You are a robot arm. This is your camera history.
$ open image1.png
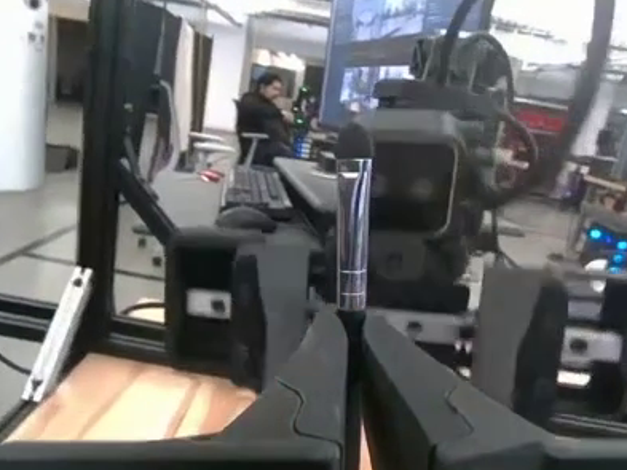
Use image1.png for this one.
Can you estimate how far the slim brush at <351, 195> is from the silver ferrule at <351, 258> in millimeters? 13mm
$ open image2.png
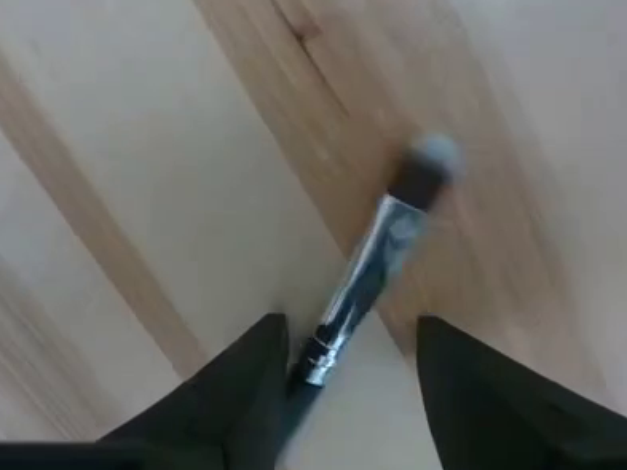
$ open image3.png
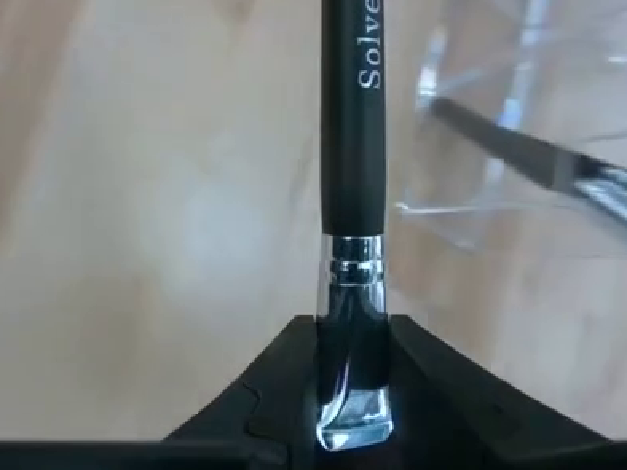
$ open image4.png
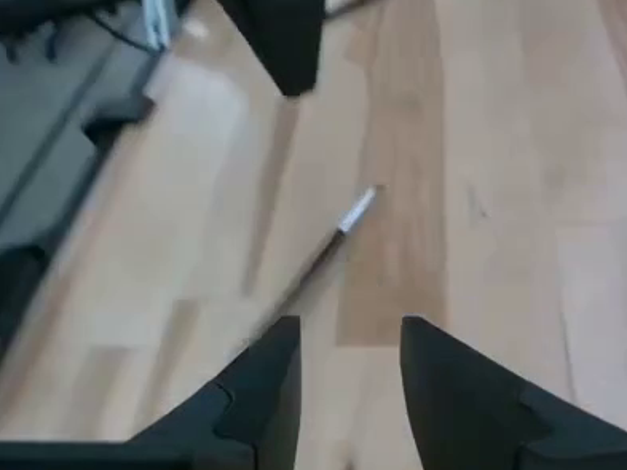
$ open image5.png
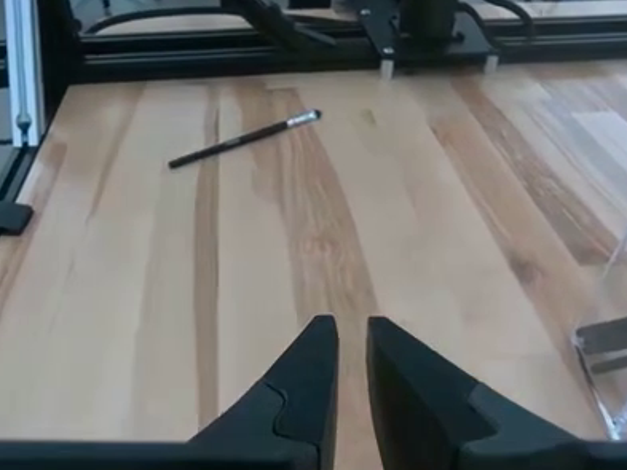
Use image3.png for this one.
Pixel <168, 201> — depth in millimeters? It's about 177mm away.
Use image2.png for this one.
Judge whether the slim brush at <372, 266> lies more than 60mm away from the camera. yes
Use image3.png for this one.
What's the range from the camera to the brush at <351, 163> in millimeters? 98mm or so.
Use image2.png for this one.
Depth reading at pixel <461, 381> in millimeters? Looks like 82mm.
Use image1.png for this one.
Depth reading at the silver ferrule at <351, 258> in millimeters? It's about 107mm away.
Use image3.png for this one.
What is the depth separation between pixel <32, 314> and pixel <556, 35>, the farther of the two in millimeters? Depth difference is 135mm.
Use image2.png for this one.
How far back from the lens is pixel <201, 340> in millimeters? Roughly 104mm.
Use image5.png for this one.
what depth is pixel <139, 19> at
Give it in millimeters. 589mm from the camera.
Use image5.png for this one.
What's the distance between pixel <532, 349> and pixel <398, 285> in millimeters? Best guess: 79mm.
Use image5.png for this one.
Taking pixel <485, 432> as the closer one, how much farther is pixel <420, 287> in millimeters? by 243mm
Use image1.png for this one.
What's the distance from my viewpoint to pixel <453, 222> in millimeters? About 200mm.
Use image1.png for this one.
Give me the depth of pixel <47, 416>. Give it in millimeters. Looks like 491mm.
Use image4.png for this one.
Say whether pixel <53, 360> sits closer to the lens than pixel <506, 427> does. no
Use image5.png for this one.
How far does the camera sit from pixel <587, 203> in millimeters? I'd estimate 367mm.
